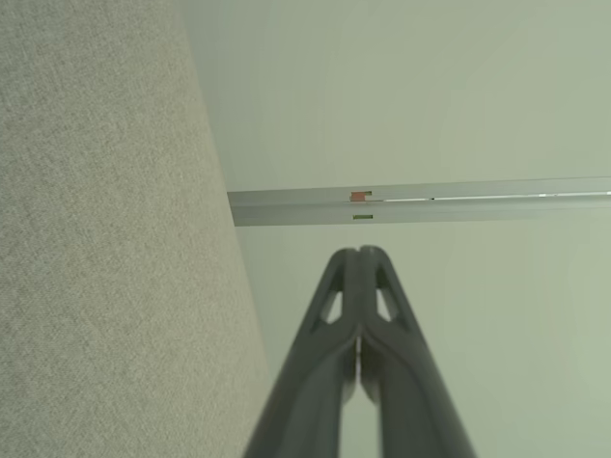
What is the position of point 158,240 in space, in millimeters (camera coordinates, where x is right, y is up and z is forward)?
(-97, -8, 322)

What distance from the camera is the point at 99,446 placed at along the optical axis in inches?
9.99

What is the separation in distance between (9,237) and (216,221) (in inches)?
9.73

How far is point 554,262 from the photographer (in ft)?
2.276

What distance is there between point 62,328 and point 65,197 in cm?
6.2

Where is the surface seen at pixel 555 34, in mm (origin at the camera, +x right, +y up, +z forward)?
(305, 239, 554)

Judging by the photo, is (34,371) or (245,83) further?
(245,83)

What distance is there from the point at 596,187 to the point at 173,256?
0.600 metres

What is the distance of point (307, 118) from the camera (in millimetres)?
640

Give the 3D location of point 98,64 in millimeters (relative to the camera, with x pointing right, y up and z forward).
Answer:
(-110, 89, 262)

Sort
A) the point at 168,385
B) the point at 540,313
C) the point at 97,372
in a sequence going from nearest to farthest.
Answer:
1. the point at 97,372
2. the point at 168,385
3. the point at 540,313

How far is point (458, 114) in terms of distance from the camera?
0.616 metres

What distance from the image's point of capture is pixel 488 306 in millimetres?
745

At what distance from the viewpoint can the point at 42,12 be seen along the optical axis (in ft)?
0.721

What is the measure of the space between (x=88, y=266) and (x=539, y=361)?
30.51 inches

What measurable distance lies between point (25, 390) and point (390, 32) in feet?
1.750

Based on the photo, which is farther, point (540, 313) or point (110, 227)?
point (540, 313)

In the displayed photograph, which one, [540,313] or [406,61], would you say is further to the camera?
[540,313]

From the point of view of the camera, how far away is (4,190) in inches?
7.76

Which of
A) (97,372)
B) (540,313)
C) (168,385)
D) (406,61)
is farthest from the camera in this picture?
(540,313)

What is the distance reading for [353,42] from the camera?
0.583m

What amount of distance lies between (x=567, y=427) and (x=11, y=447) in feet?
3.125

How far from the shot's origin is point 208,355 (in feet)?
1.330
